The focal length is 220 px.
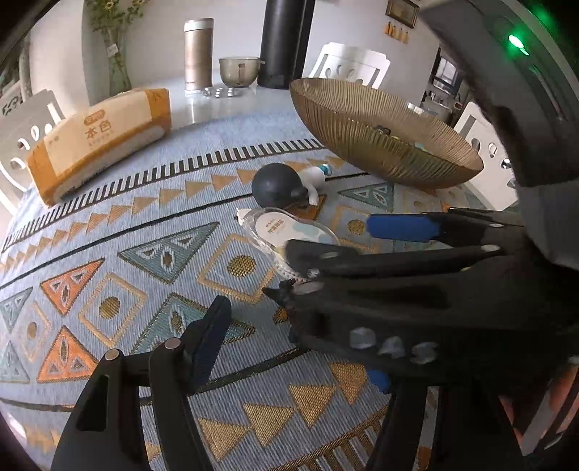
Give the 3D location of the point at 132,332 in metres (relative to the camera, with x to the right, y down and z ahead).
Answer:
(-0.094, 0.055, 0.103)

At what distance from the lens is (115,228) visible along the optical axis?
14.8 centimetres

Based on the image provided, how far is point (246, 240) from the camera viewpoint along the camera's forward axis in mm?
157

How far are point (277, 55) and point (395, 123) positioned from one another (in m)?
0.322

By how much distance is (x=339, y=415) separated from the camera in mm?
91

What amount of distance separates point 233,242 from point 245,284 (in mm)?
34

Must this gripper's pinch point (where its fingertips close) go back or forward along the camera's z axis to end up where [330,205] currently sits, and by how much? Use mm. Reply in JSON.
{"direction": "forward", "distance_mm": 61}

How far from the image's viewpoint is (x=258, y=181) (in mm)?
159

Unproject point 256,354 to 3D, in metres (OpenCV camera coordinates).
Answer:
(-0.016, 0.061, 0.110)

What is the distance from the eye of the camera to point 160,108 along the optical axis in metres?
0.205

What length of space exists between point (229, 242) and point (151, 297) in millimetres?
67

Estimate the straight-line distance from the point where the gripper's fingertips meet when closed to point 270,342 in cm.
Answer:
2.8

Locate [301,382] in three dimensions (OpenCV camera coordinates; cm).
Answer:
(0.8, 7.5, 10.2)

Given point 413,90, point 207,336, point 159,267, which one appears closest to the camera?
point 207,336

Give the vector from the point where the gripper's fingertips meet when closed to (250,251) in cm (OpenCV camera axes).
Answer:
(-2.5, -2.8, 2.1)

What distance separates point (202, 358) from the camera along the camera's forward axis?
7.2 centimetres

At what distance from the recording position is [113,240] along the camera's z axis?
0.461 ft

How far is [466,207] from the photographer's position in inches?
9.32

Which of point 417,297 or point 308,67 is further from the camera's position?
point 308,67

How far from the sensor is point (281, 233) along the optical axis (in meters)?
0.145

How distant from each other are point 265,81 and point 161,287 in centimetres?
54.0

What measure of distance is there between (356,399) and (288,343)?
0.171 feet

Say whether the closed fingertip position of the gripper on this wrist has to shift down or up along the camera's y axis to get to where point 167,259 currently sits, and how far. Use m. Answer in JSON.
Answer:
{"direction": "up", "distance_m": 0.022}

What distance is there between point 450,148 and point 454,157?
0.022 m

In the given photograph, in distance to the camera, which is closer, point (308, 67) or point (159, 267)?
point (159, 267)

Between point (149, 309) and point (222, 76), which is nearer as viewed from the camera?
point (149, 309)

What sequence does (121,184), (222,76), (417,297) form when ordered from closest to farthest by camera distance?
(417,297)
(121,184)
(222,76)
